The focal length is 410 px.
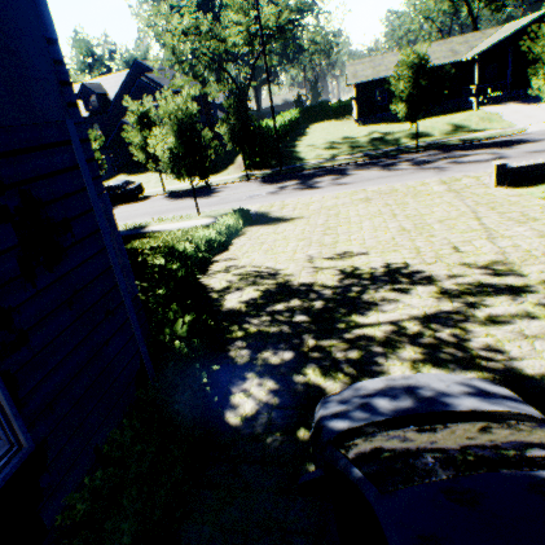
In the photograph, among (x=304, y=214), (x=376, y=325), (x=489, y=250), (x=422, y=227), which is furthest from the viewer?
(x=304, y=214)

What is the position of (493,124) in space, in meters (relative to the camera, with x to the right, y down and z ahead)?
(16.34, -10.93, 33.61)

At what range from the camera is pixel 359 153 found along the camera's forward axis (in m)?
32.9

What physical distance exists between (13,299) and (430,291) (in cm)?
700

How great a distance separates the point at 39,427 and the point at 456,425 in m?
3.48

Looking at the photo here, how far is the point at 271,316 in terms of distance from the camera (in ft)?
26.6

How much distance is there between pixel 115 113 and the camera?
1931 inches

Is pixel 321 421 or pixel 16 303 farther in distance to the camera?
pixel 321 421

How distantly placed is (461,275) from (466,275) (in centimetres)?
9

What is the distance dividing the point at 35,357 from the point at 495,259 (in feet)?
28.4

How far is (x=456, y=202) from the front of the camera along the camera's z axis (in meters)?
15.7

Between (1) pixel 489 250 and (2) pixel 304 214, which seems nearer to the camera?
(1) pixel 489 250

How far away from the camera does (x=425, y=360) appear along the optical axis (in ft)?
20.1

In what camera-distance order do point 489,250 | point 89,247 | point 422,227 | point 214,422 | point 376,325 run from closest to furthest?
1. point 89,247
2. point 214,422
3. point 376,325
4. point 489,250
5. point 422,227

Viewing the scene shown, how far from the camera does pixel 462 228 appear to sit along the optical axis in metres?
11.8

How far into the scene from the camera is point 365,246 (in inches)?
452

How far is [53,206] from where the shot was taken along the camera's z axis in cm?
387

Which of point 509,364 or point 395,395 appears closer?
point 395,395

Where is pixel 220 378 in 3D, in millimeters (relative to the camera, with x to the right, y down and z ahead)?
(-831, 1681, 6395)

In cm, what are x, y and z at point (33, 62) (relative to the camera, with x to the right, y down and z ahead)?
(-228, -199, 382)

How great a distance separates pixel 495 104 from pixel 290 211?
3000cm

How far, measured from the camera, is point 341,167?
2911 centimetres

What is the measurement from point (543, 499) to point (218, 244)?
40.2 ft
